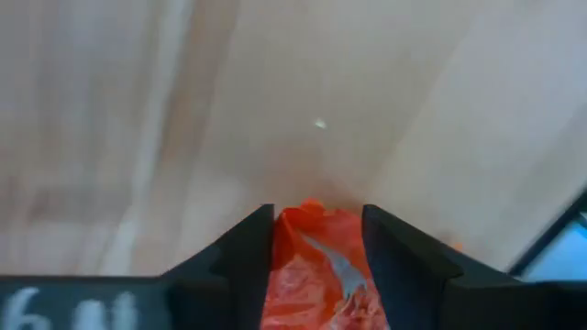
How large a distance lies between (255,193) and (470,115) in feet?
0.32

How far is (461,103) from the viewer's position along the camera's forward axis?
0.12 m

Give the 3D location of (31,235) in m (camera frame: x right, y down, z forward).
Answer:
(-0.091, 0.023, 0.102)

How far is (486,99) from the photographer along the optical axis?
123mm

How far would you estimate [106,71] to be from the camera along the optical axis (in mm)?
84

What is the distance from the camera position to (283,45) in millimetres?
93

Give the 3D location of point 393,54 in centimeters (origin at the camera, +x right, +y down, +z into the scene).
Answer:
(3.4, -3.9, 10.3)

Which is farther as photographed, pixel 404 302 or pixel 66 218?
pixel 66 218

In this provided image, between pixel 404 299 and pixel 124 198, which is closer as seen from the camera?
pixel 404 299

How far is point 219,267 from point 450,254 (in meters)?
0.05

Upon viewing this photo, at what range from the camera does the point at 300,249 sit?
0.10 m

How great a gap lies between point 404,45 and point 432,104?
0.03m

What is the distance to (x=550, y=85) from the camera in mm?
129

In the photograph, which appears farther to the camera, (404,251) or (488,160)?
(488,160)

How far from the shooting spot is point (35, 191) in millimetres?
95

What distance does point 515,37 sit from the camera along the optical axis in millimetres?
112

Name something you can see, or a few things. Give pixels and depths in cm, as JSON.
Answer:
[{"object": "red-orange noodle packet", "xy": [315, 266], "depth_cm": 10.3}]

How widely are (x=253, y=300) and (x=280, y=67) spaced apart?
0.227 feet
